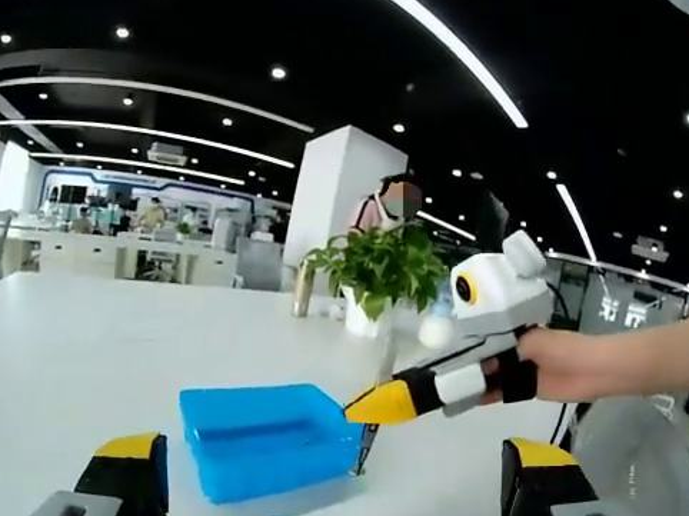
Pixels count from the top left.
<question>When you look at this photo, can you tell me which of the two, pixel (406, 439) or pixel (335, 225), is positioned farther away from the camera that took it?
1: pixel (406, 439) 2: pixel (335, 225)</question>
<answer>2</answer>
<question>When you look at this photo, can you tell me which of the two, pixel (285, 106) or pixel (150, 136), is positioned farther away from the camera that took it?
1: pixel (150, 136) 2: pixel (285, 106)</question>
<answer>1</answer>
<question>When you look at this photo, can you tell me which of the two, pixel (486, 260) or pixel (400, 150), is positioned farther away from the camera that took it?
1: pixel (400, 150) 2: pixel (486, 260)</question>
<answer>1</answer>
